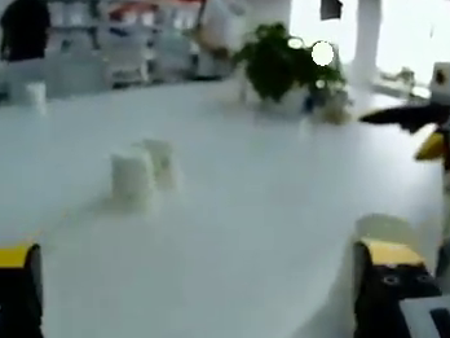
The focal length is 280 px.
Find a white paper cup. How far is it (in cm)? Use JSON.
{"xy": [133, 180], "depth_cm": 36.2}
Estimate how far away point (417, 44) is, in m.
3.45
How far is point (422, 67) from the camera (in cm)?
345.4
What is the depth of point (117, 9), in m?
4.95
